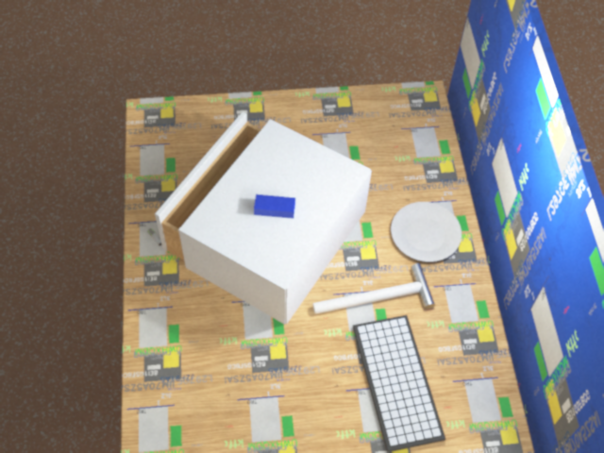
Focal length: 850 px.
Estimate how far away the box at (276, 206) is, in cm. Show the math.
True size ≈ 9.1 cm
Endpoints: (254, 204), (294, 208)
Size in the image = sqrt((294 - 254)^2 + (208 - 204)^2) = 40 px
Distance from the camera = focal length * true size / size in the image = 850 * 9.1 / 40 = 193.4 cm
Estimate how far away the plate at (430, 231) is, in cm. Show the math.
True size ≈ 17.0 cm
Endpoints: (392, 231), (461, 231)
Size in the image = 461 - 392 = 69 px
Distance from the camera = focal length * true size / size in the image = 850 * 17.0 / 69 = 209.4 cm
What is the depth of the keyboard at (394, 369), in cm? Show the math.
True size ≈ 29.5 cm
Endpoints: (381, 320), (416, 445)
Size in the image = sqrt((416 - 381)^2 + (445 - 320)^2) = 130 px
Distance from the camera = focal length * true size / size in the image = 850 * 29.5 / 130 = 192.9 cm
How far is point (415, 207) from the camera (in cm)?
213.2
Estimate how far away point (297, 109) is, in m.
2.312
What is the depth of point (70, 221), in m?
2.871
